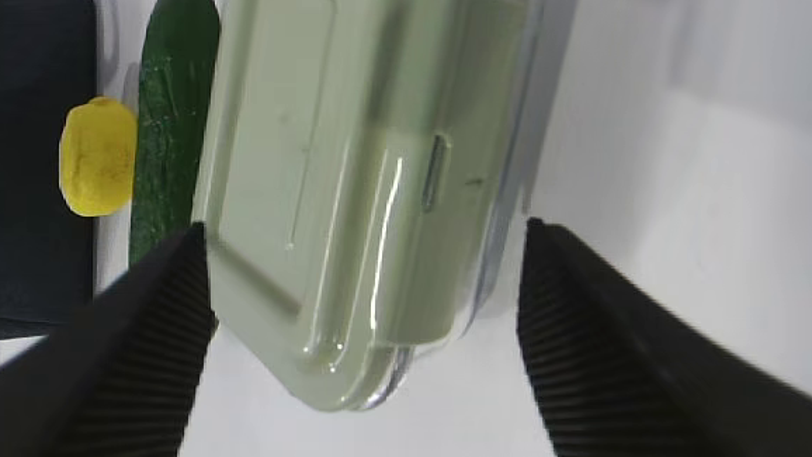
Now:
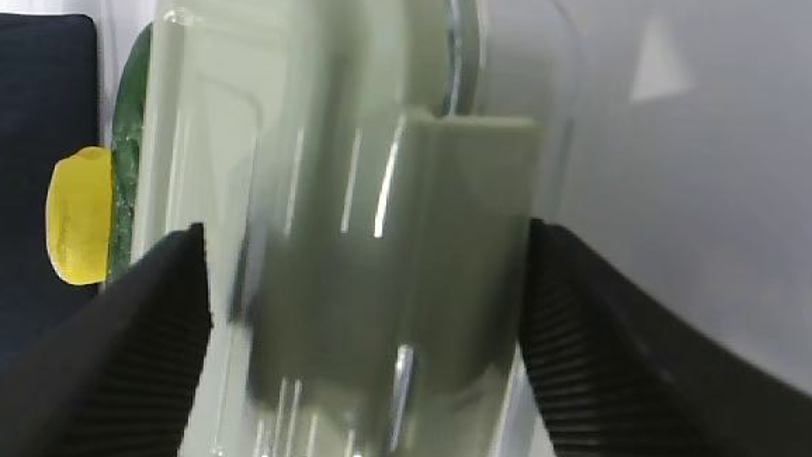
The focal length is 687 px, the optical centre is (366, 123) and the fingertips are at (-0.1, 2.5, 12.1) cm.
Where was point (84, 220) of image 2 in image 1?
[98, 155]
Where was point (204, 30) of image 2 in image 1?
out of view
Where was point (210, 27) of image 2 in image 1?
out of view
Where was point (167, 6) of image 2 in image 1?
out of view
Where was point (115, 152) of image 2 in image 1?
[143, 83]
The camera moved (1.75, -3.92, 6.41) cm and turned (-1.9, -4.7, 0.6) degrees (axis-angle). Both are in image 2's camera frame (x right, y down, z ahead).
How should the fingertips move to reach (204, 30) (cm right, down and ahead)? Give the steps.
Same point in image 1: out of view, so can't triangulate
Depth by eye ≈ 12.8 cm
Right of the camera = (x − centre x) × depth / focal length = (204 − 366) × 12.8 / 687 = -3.0 cm
Down from the camera = (y − centre y) × depth / focal length = (30 − 123) × 12.8 / 687 = -1.7 cm
Offset = (right, down, depth) − fingertips = (-3.0, -1.7, 12.8) − (-0.1, 2.5, 12.1) = (-2.9, -4.2, 0.7) cm
Would the fingertips close on that exact spot? no
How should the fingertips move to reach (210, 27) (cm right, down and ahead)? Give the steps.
Same point in image 1: out of view, so can't triangulate
Depth by eye ≈ 12.6 cm
Right of the camera = (x − centre x) × depth / focal length = (210 − 366) × 12.6 / 687 = -2.9 cm
Down from the camera = (y − centre y) × depth / focal length = (27 − 123) × 12.6 / 687 = -1.8 cm
Offset = (right, down, depth) − fingertips = (-2.9, -1.8, 12.6) − (-0.1, 2.5, 12.1) = (-2.8, -4.3, 0.5) cm
Would the fingertips close on that exact spot? no
